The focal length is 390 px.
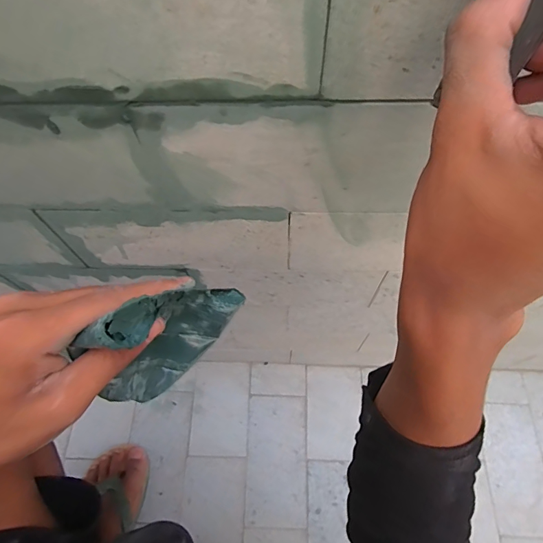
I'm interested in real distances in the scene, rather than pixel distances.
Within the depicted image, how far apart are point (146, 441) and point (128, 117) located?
618 millimetres

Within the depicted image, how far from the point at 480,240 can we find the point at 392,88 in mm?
105

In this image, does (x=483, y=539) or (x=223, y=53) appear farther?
(x=483, y=539)

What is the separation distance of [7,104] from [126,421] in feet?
2.14

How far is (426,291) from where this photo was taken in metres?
0.16

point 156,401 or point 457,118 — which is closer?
point 457,118

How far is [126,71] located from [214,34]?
4.9 cm

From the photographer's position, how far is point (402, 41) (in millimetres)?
174

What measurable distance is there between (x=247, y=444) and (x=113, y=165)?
1.875 feet

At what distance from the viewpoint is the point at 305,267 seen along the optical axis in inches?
14.89

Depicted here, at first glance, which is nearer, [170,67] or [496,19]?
[496,19]

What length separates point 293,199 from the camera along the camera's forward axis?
11.05 inches

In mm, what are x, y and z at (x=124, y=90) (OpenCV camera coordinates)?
(-75, -93, 199)

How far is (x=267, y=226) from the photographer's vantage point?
31.4 centimetres

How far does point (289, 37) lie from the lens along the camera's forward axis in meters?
0.17

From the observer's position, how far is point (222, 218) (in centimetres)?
30.5

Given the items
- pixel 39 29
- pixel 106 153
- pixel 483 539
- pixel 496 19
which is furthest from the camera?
pixel 483 539

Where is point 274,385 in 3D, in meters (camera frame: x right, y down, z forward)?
(0.006, 0.210, 0.721)

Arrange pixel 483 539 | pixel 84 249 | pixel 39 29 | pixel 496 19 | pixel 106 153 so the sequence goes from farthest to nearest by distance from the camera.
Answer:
pixel 483 539, pixel 84 249, pixel 106 153, pixel 39 29, pixel 496 19

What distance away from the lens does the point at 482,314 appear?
0.15 metres

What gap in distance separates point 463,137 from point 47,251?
1.179 feet

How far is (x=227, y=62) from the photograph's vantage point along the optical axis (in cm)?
18.5

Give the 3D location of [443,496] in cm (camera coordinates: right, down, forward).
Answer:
(10.2, 13.4, 23.2)
